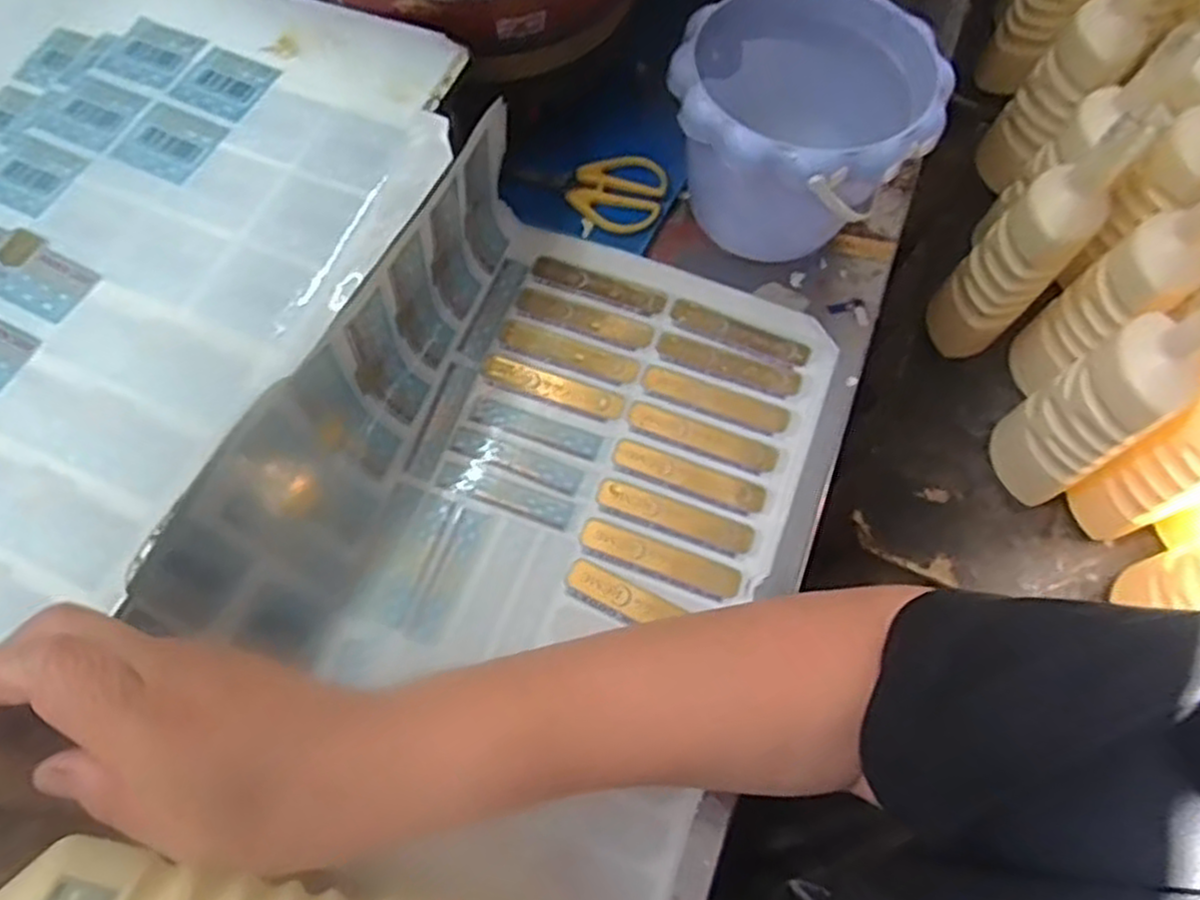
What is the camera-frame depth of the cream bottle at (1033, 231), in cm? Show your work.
Opposite edges: (1160, 105), (937, 351)
Actual size parallel to the image plane ≈ 29.5 cm
Size in pixels = √((1160 - 937)² + (351 - 105)²) = 332 px
Focal length ≈ 770 px
Distance from the camera = focal length · actual size / size in pixels = 770 · 29.5 / 332 = 68.4 cm
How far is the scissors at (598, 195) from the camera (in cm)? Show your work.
Opposite edges: (517, 181), (659, 163)
Actual size parallel to the image plane ≈ 10.0 cm
Size in pixels = √((659 - 517)² + (181 - 163)²) = 143 px
Distance from the camera = focal length · actual size / size in pixels = 770 · 10.0 / 143 = 53.8 cm
